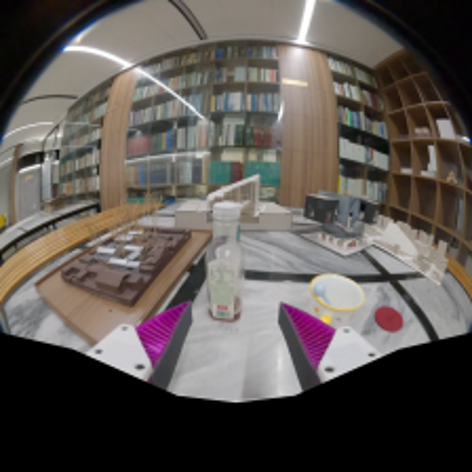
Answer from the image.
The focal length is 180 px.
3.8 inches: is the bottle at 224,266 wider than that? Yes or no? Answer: No
